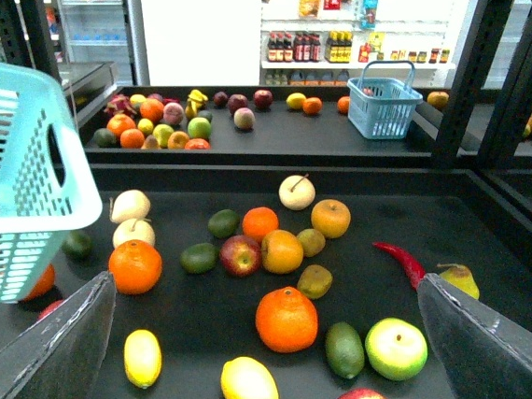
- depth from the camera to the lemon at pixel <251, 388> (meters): 0.488
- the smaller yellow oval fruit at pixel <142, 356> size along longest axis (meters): 0.084
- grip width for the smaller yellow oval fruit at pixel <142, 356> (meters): 0.056
